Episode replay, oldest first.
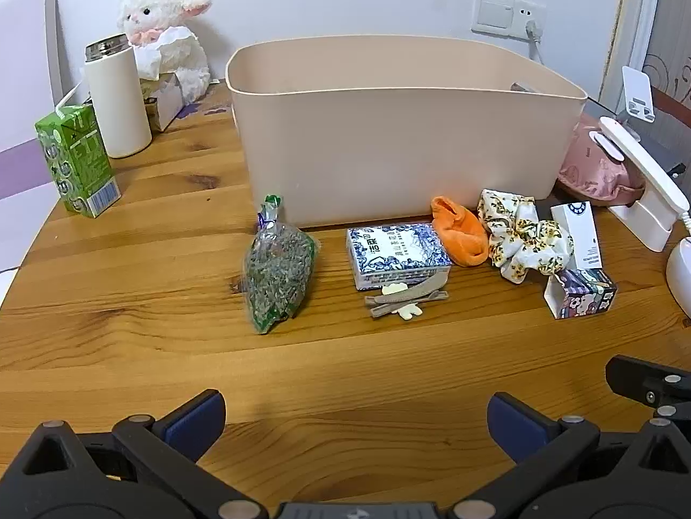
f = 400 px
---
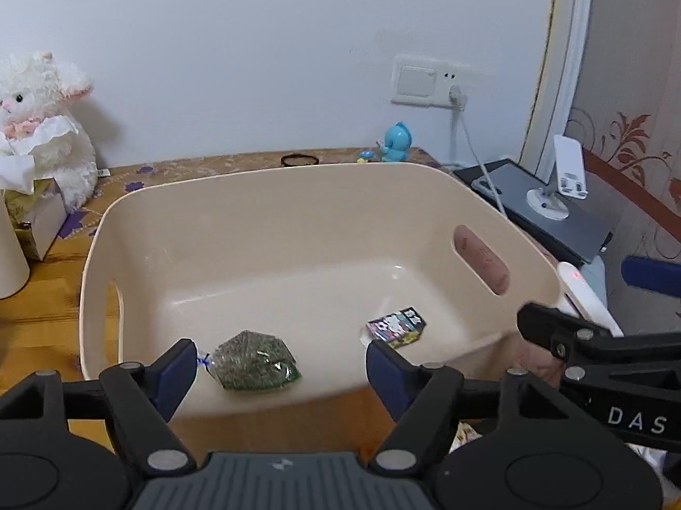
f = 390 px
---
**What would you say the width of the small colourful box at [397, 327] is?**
0.030 m.

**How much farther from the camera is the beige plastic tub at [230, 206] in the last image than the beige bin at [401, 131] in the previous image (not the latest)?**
0.071 m.

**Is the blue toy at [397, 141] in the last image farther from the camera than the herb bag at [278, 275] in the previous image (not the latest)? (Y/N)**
Y.

